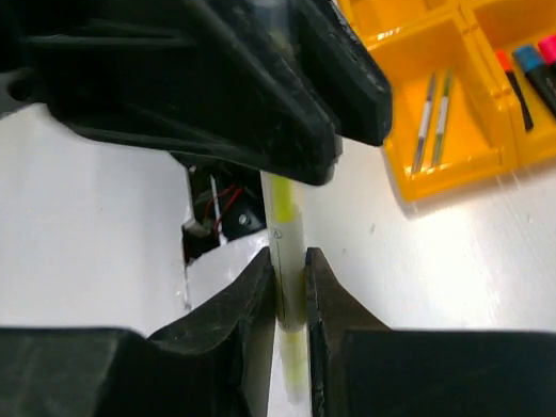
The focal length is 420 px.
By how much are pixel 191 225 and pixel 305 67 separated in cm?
48.7

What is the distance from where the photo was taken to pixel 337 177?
507 millimetres

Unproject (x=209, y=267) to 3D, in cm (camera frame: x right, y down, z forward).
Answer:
(-8.4, 7.3, 52.8)

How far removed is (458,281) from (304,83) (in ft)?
1.265

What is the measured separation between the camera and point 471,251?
41.7 centimetres

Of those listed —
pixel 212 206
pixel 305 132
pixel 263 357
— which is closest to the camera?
pixel 305 132

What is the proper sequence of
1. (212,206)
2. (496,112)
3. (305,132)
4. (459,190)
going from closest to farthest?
(305,132)
(496,112)
(459,190)
(212,206)

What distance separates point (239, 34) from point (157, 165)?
572 mm

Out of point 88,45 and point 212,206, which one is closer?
point 88,45

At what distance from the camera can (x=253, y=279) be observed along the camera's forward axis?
0.364 ft

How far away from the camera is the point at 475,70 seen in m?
0.412

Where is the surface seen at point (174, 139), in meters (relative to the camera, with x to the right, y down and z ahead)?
(-0.027, -0.018, 0.113)

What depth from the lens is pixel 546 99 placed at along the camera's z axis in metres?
0.426

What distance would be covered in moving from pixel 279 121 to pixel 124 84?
55mm

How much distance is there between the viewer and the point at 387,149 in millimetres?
414

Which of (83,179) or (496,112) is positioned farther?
(83,179)

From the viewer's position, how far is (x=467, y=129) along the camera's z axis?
45.9cm

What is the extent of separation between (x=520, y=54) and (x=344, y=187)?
0.249 metres

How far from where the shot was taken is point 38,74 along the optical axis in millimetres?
112

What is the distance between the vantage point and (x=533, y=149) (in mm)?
390

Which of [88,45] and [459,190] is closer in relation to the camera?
[88,45]

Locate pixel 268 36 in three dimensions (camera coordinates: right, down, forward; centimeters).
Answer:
(-0.2, -3.5, 8.4)

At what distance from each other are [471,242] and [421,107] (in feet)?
0.578
